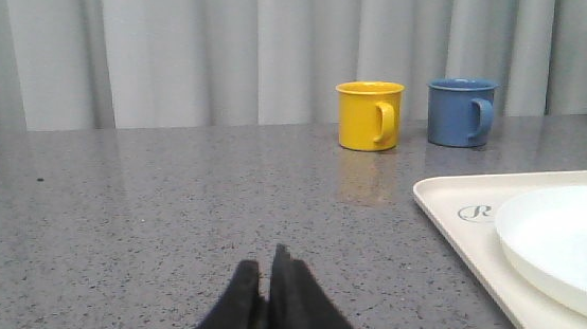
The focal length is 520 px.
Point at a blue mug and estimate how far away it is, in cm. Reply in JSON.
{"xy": [460, 102], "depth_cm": 56.1}
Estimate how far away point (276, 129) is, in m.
0.688
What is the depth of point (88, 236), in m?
0.389
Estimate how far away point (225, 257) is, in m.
0.348
